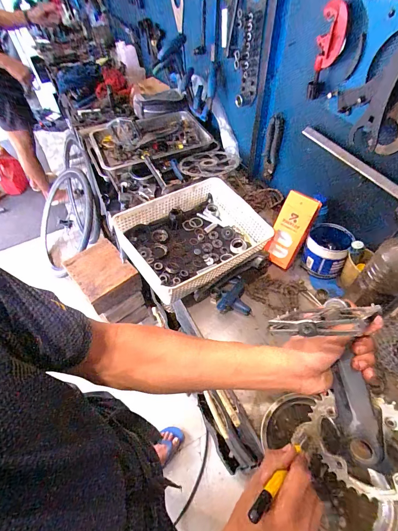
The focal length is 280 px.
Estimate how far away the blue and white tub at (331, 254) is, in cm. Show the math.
Opposite edges: (336, 224), (314, 276)
Physical span ≈ 13.8 cm
Apparent span = √((336 − 314)² + (276 − 224)²) = 56 px
Depth = focal length × physical span ÷ apparent span = 280 × 13.8 ÷ 56 = 69.0 cm
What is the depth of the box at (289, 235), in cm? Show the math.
Opposite edges: (307, 196), (274, 264)
Physical span ≈ 18.7 cm
Apparent span = √((307 − 274)² + (264 − 196)²) = 76 px
Depth = focal length × physical span ÷ apparent span = 280 × 18.7 ÷ 76 = 68.9 cm
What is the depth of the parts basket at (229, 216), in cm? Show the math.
Opposite edges: (134, 265), (245, 201)
Physical span ≈ 32.9 cm
Apparent span = √((245 − 134)² + (265 − 201)²) = 128 px
Depth = focal length × physical span ÷ apparent span = 280 × 32.9 ÷ 128 = 72.0 cm
